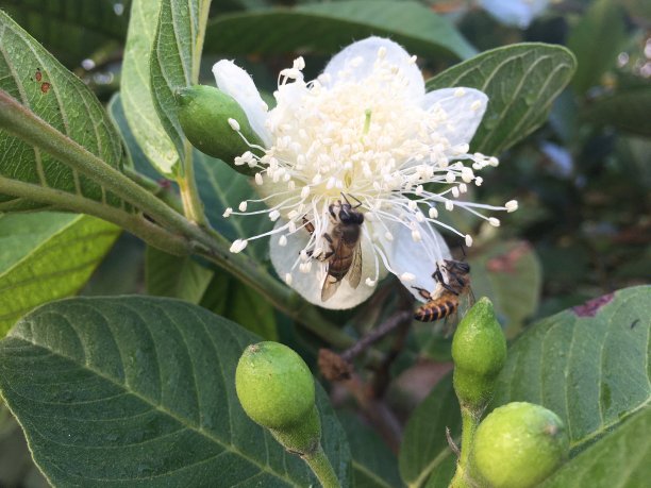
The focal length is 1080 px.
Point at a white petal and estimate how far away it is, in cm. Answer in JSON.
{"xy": [318, 272], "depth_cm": 13.4}
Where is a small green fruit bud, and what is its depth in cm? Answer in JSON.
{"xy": [280, 396], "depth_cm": 11.1}
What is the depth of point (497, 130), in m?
0.150
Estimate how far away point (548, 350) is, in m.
0.134
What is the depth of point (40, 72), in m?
0.120
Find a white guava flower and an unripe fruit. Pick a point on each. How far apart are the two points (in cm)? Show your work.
White guava flower: pixel (360, 165), depth ≈ 13.5 cm
Unripe fruit: pixel (478, 355), depth ≈ 11.6 cm
Offset across the image ≈ 2.5 cm
Depth offset = 13.5 − 11.6 = 1.9 cm
Distance = √(offset across the image² + depth offset²) = √(2.5² + 1.9²) = 3.1 cm
